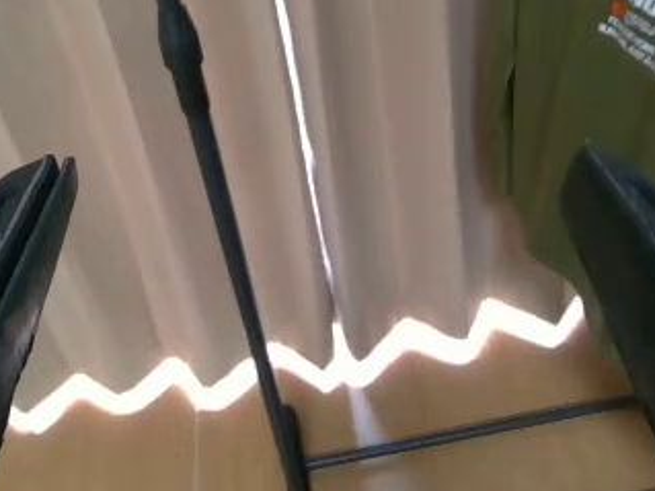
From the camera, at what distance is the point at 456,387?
122.5 centimetres

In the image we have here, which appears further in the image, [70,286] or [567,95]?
[70,286]

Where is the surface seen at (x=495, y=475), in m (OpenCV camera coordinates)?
(0.257, 0.354, 1.086)

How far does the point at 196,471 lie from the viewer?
109.7 cm

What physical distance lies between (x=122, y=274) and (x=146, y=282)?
4.3cm

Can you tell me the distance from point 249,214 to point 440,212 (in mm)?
305

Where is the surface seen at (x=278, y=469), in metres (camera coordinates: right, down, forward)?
(-0.081, 0.356, 1.093)

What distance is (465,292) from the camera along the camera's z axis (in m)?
1.21

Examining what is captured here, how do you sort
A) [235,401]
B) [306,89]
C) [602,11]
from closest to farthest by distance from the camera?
[602,11], [306,89], [235,401]

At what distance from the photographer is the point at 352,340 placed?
1259mm

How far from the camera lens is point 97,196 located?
0.98m

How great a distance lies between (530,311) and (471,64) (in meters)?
0.54

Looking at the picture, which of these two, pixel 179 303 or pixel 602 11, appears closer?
pixel 602 11

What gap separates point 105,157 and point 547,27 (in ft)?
1.99

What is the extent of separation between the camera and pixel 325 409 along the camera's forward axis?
121.4cm

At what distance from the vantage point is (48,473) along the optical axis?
1.12 m

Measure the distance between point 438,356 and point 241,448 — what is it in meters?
0.40

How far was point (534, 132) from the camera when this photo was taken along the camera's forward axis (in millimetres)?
921

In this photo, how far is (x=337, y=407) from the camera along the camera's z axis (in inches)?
47.85

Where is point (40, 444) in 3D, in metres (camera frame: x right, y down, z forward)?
(-0.506, 0.350, 1.159)

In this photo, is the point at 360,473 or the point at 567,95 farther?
the point at 360,473

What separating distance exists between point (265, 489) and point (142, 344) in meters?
0.34

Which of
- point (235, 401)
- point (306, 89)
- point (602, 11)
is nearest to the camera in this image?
point (602, 11)
